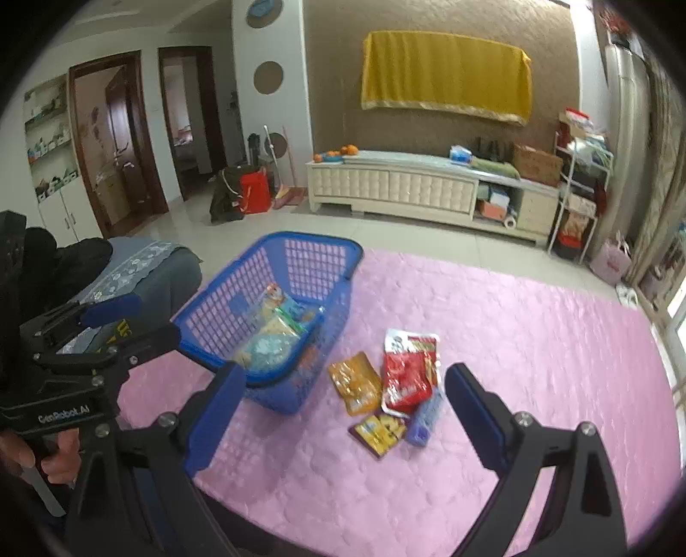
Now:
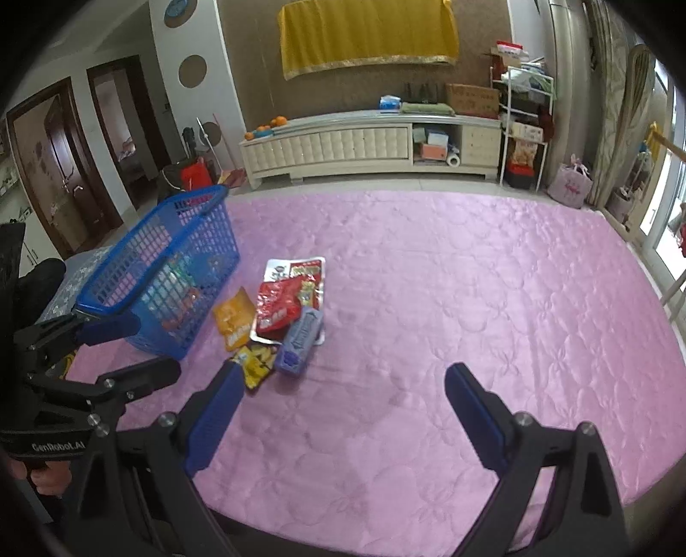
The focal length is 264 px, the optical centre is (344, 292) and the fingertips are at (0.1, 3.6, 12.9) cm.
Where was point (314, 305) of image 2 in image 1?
[434, 383]
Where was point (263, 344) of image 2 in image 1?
[392, 416]
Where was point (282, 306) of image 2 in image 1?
[411, 383]
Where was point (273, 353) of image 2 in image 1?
[401, 424]
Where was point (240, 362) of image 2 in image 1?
[368, 429]
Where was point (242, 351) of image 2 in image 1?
[370, 419]
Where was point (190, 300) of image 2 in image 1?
[312, 358]
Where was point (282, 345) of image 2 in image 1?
[413, 419]
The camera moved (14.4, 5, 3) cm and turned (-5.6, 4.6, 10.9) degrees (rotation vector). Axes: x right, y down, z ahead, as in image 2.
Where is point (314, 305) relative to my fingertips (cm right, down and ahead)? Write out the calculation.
Match in image 1: (434, 383)
Lens distortion: too large to triangulate
Depth by eye ≈ 30.6 cm
Right of the camera = (x − centre x) × depth ÷ focal length = (314 − 344) × 30.6 ÷ 264 = -3.5 cm
Down from the camera = (y − centre y) × depth ÷ focal length = (305 − 292) × 30.6 ÷ 264 = 1.5 cm
From the fingertips = (right, down, depth) − fingertips = (-3.5, 1.5, 30.6) − (0.1, 3.6, 12.9) = (-3.6, -2.1, 17.7) cm
Would the fingertips close on that exact spot? no
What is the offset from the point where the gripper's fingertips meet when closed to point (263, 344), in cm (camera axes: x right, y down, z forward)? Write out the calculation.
Match in image 1: (392, 416)
Lens distortion: too large to triangulate
Depth by eye ≈ 27.3 cm
Right of the camera ≈ -8.7 cm
Down from the camera ≈ 5.7 cm
From the fingertips = (right, down, depth) − fingertips = (-8.7, 5.7, 27.3) − (0.1, 3.6, 12.9) = (-8.8, 2.1, 14.4) cm
Would the fingertips close on that exact spot? no
